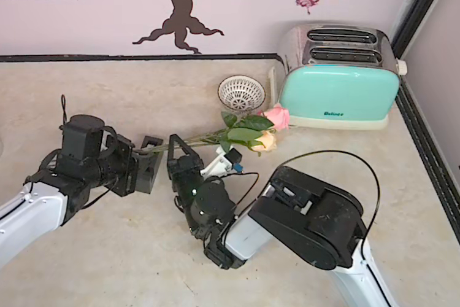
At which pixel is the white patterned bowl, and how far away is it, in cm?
(240, 91), 112.8 cm
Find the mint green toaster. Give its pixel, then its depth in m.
(326, 88), 1.016 m
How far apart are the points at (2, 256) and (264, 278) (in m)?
0.543
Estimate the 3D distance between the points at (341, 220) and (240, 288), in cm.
35.9
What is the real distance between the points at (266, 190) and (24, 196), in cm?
33.7
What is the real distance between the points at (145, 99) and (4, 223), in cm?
65.8
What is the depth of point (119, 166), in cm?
77.9
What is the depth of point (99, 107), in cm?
113.1
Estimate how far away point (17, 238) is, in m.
0.535
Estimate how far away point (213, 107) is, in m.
1.134
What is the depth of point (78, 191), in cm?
66.6
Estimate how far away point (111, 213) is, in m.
0.943
